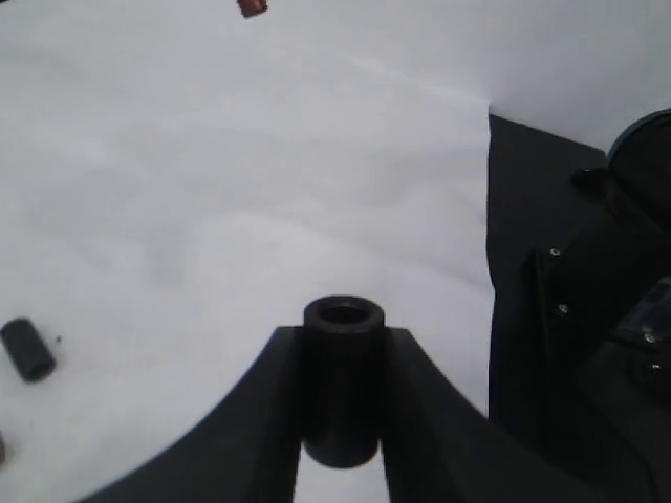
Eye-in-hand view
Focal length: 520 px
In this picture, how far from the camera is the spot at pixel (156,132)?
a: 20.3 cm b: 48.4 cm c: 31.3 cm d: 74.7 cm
b

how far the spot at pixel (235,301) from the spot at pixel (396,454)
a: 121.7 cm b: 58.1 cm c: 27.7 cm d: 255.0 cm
c

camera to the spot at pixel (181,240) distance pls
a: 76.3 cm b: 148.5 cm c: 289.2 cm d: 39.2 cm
d

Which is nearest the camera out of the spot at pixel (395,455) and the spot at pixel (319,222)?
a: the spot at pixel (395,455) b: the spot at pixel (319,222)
a

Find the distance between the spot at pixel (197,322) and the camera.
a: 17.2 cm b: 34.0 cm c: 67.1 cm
b

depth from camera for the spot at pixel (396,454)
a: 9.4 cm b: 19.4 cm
a

